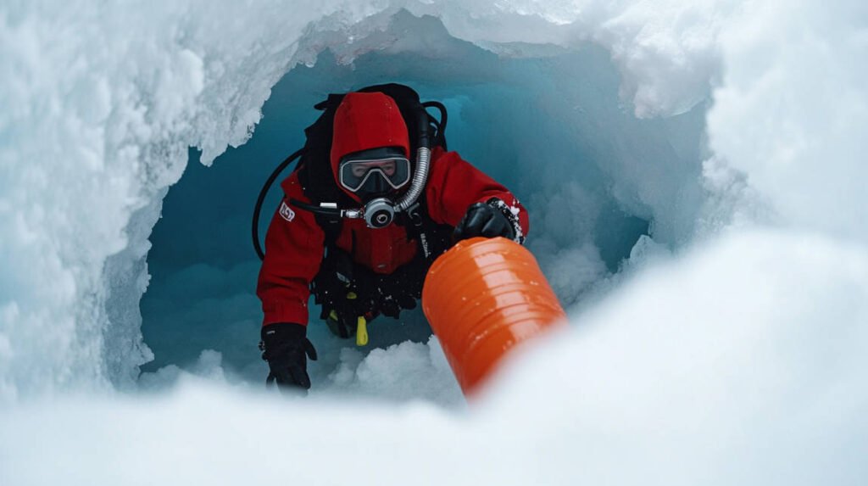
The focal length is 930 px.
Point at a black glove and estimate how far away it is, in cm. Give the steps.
Pixel: (287, 355)
Edges: (280, 323), (294, 388)
Span in pixels = sqrt((294 - 280)^2 + (388 - 323)^2) = 66 px
True span ≈ 15.7 cm
Distance = focal length * true span / span in pixels = 930 * 15.7 / 66 = 221.2 cm
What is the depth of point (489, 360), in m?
1.597
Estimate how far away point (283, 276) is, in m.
2.288
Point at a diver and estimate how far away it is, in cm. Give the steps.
Pixel: (368, 222)
Edges: (266, 381), (443, 108)
Span in pixels = sqrt((443 - 266)^2 + (381 - 108)^2) = 325 px
True span ≈ 80.2 cm
Distance = focal length * true span / span in pixels = 930 * 80.2 / 325 = 229.5 cm
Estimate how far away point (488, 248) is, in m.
1.698
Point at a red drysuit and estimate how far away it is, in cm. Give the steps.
Pixel: (356, 236)
Edges: (257, 288), (455, 153)
Span in pixels = sqrt((455 - 257)^2 + (288 - 153)^2) = 240 px
True span ≈ 59.3 cm
Distance = focal length * true span / span in pixels = 930 * 59.3 / 240 = 229.8 cm
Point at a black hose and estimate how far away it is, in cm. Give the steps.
Pixel: (263, 199)
Edges: (253, 248), (301, 148)
Span in pixels = sqrt((301 - 253)^2 + (248 - 148)^2) = 111 px
True span ≈ 30.2 cm
Distance = focal length * true span / span in pixels = 930 * 30.2 / 111 = 253.0 cm
